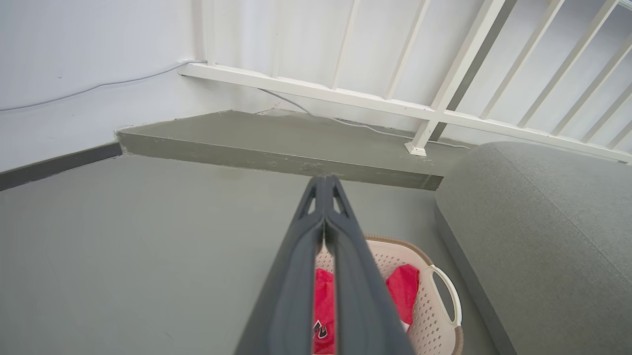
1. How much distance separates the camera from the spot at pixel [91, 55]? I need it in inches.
21.2
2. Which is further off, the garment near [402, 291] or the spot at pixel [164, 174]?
spot at pixel [164, 174]
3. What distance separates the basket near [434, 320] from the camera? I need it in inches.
16.7
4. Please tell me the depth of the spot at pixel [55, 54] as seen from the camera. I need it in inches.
19.2
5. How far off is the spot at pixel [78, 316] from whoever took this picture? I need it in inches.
15.6
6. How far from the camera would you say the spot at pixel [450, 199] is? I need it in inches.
25.0
